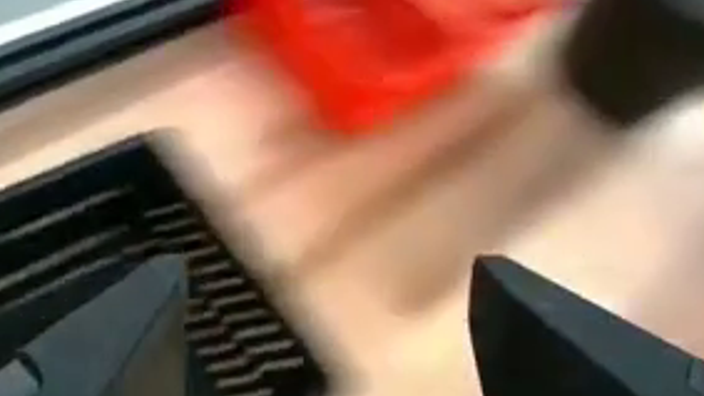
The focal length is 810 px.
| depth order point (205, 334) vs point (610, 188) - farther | point (610, 188) |
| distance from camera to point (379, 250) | 39 centimetres |
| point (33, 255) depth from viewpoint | 32 centimetres |
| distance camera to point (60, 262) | 32 centimetres |
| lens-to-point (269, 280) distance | 36 centimetres |
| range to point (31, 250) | 32 centimetres |
